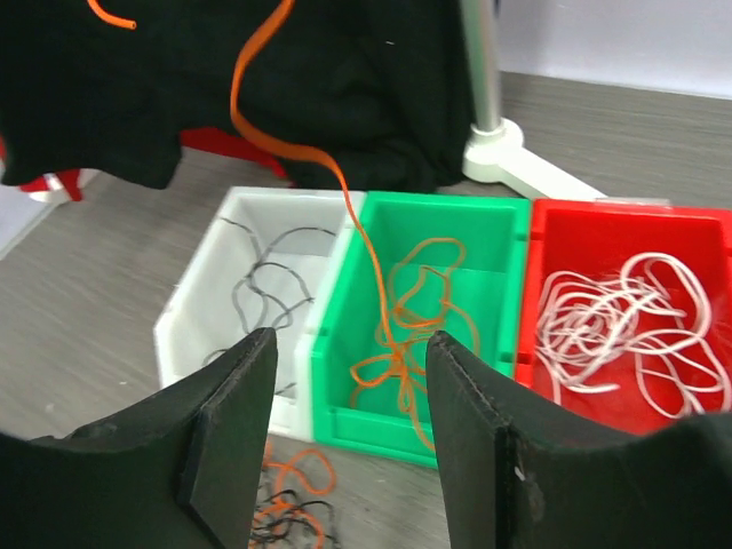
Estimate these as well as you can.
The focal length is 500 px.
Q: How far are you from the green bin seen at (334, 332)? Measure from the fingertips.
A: 167 millimetres
